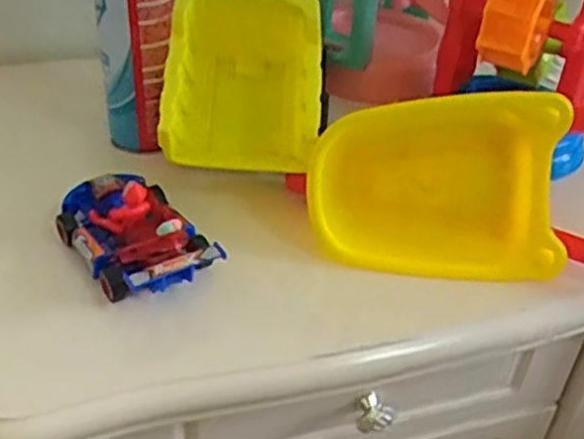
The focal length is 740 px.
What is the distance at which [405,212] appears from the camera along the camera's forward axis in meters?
0.552

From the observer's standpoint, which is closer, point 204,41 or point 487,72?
point 204,41

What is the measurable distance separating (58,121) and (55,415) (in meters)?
0.335

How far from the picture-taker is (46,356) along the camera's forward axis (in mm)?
465

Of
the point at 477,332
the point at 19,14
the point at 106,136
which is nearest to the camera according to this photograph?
the point at 477,332

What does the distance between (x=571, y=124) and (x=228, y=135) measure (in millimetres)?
261

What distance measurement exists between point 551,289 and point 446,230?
8.5cm

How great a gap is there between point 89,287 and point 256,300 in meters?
0.115

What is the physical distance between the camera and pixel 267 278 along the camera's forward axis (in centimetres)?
51.1

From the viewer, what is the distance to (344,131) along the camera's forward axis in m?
0.532

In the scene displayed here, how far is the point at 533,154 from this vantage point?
51.9 cm

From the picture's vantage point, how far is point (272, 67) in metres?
0.582

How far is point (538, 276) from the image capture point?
0.532m

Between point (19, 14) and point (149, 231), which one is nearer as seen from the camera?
point (149, 231)

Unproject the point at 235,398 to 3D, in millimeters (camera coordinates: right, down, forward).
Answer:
(-35, 112, 462)

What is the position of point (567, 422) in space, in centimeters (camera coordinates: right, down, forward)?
(26.1, 19.2, 70.2)

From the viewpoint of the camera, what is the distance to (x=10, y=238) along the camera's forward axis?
0.551 metres

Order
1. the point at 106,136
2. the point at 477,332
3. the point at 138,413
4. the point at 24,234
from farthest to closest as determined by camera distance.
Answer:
the point at 106,136 → the point at 24,234 → the point at 477,332 → the point at 138,413

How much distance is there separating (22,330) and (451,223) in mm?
309

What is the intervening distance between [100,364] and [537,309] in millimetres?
296

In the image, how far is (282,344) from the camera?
479 millimetres

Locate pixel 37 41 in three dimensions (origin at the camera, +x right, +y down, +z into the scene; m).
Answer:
(-0.269, -0.188, 0.776)

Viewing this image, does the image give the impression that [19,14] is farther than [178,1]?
Yes
